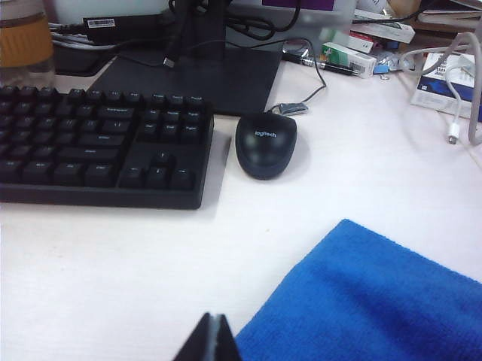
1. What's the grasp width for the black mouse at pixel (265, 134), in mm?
56
